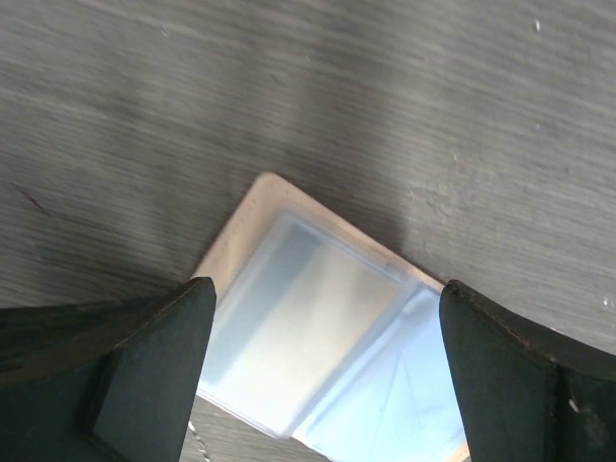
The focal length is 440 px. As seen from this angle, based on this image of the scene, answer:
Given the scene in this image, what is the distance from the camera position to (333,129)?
161 mm

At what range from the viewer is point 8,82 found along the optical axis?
0.156m

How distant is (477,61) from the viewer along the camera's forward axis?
0.153m

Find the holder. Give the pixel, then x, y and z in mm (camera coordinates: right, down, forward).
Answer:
(315, 312), at (3, 35, 187)

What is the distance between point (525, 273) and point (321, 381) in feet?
0.334

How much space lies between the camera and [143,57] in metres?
0.153

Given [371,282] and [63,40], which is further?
[371,282]

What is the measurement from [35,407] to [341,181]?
0.124 metres

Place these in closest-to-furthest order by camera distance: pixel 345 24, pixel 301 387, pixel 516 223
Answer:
pixel 345 24 < pixel 516 223 < pixel 301 387

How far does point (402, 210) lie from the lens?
0.172 m

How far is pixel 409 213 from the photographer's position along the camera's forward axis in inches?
6.77

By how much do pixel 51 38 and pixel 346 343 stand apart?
15.9 cm

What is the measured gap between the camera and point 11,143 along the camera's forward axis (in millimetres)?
163

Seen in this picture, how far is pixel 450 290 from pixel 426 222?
43mm

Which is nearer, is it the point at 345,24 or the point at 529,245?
the point at 345,24

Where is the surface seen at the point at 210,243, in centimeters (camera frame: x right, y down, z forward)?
(-3.8, 0.5, 17.6)

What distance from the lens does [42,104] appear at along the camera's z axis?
0.520 ft

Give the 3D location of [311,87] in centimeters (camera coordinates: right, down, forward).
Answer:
(0.1, -5.1, 15.6)
